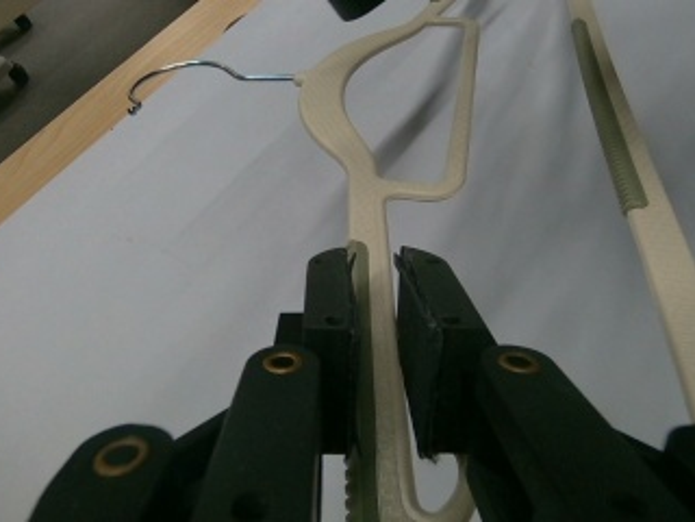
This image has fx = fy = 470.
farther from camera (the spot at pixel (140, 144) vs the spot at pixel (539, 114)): the spot at pixel (140, 144)
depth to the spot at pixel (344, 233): 252 mm
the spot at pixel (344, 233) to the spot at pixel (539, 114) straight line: 127 mm
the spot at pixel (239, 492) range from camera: 48 mm
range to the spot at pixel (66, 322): 262 mm
